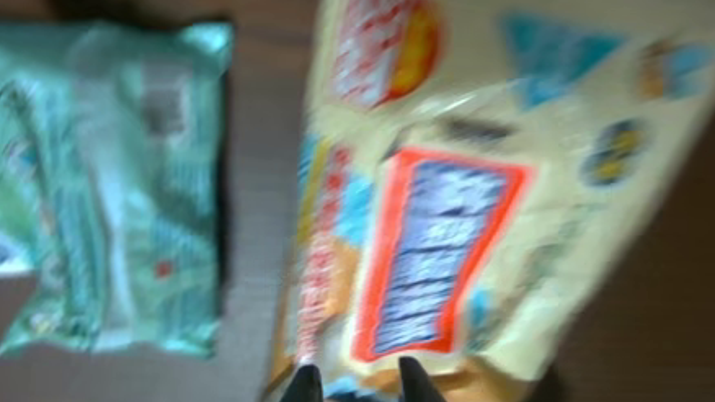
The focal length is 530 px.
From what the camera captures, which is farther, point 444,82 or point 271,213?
point 271,213

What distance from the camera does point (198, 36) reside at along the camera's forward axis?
0.597ft

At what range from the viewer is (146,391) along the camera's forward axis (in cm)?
23.2

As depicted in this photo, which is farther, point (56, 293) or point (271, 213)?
point (271, 213)

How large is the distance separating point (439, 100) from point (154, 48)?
0.09 m

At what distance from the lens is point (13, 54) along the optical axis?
0.491ft

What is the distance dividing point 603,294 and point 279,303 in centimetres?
13.6

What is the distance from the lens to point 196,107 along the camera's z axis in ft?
0.58

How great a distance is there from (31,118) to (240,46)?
7.1 cm

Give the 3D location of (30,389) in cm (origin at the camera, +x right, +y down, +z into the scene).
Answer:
(-14.6, 8.4, 23.0)

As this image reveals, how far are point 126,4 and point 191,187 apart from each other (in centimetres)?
6.7

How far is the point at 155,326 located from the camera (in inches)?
7.07

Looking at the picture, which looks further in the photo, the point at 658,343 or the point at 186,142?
the point at 658,343

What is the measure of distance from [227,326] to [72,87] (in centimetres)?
11.4

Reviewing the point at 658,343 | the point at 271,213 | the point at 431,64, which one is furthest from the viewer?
the point at 658,343

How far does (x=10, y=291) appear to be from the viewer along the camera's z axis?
0.703 feet

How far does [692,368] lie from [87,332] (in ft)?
0.82

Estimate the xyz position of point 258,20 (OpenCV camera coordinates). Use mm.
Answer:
(-35, -63, 185)

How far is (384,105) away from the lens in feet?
0.51

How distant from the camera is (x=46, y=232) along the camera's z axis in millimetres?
160

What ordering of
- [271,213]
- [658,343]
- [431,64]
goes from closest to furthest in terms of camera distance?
1. [431,64]
2. [271,213]
3. [658,343]

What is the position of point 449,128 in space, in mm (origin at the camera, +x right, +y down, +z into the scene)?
(27, -21, 157)

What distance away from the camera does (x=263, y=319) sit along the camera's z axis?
0.728ft
